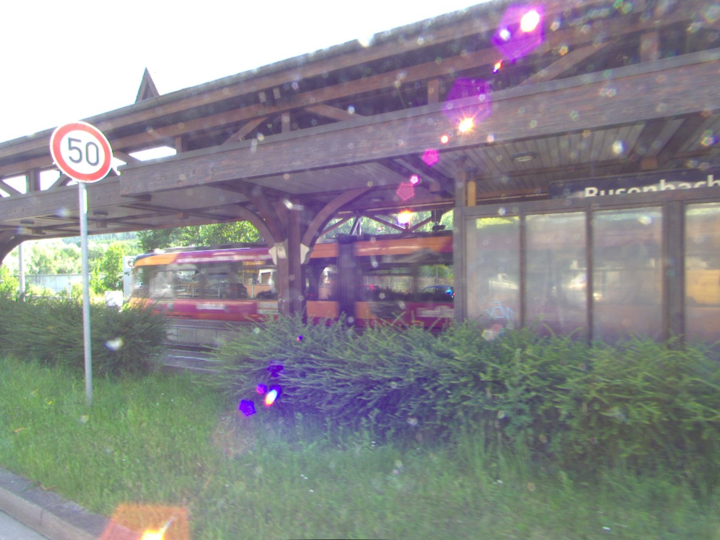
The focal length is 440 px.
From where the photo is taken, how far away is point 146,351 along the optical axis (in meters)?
5.99

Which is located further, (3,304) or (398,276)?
(398,276)

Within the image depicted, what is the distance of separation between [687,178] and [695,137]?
1.40 feet

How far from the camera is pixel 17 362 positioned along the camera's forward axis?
6.83 metres

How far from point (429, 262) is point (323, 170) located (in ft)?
32.4

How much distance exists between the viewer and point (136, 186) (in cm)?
614

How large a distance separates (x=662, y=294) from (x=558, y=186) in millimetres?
3112

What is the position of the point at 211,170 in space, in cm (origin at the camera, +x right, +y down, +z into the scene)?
(-191, -122, 559)

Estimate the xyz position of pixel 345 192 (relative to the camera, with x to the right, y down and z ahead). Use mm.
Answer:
(-234, -1209, 7199)

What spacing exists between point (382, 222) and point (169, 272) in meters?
10.3

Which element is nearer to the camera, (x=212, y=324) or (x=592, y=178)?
(x=592, y=178)

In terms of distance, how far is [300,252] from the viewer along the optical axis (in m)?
7.22

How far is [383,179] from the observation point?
19.7 ft

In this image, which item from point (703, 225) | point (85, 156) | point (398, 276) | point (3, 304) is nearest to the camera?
point (703, 225)

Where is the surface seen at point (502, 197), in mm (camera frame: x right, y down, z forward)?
(2279, -1120, 7236)

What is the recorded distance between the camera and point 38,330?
20.6 ft

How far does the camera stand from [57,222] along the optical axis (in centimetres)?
961

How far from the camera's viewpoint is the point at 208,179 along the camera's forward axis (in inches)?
217

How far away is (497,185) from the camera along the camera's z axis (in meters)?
6.59

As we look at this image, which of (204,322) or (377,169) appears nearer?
(377,169)

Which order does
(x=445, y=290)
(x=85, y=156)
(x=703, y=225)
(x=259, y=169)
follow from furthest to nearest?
(x=445, y=290), (x=259, y=169), (x=85, y=156), (x=703, y=225)

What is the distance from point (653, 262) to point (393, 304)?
11059mm

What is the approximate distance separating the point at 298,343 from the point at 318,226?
3056mm
